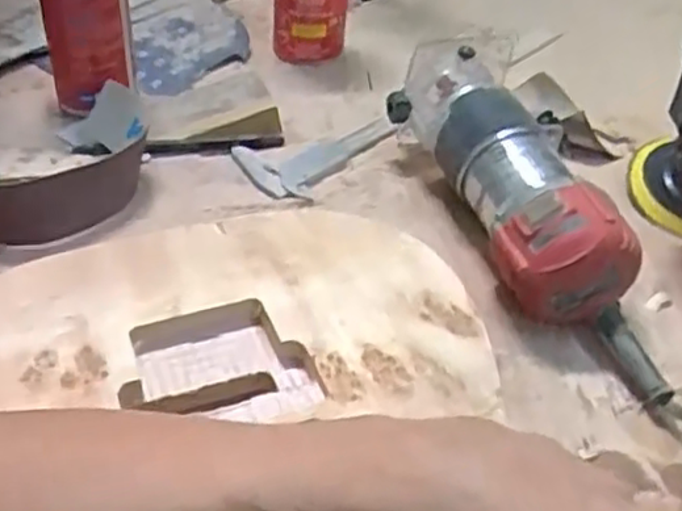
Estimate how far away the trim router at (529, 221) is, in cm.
52.6
